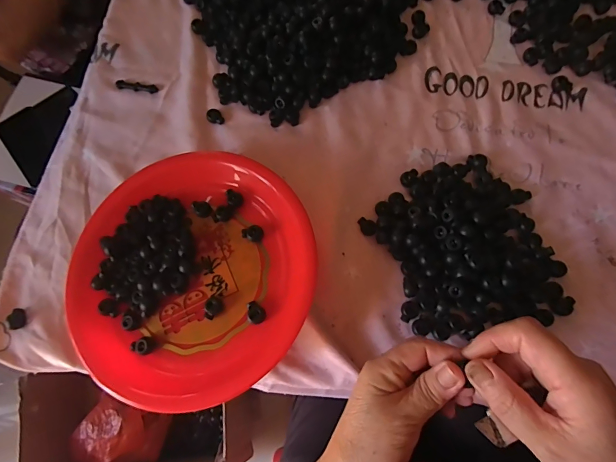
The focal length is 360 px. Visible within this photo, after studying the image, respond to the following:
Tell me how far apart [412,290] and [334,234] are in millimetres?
104

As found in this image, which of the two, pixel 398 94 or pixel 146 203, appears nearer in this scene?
pixel 146 203

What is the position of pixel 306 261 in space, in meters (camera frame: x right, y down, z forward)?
(-0.002, 0.030, 0.359)

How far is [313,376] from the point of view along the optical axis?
37.2cm

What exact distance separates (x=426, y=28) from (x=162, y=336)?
49.6cm

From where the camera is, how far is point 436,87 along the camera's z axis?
0.462 meters

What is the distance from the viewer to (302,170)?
1.431 feet

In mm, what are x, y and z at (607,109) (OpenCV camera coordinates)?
(363, -147, 440)

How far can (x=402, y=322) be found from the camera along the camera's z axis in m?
0.384

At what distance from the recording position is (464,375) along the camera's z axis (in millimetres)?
252

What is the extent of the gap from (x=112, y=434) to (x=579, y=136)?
0.885 meters

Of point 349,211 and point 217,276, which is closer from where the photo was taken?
point 217,276

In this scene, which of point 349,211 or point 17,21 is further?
point 17,21

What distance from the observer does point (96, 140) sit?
17.96 inches

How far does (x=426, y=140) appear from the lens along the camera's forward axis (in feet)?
1.446

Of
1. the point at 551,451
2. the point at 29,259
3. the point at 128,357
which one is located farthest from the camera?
the point at 29,259

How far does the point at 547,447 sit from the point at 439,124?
0.347m

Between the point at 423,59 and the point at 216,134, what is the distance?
284mm

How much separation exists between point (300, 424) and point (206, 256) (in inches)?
9.16

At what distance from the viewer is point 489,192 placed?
411 mm

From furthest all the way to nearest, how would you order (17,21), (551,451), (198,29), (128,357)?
(17,21) > (198,29) > (128,357) > (551,451)

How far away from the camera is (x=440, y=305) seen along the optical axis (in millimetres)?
378

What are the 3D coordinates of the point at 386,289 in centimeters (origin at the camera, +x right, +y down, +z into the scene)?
(8.6, 6.3, 39.6)
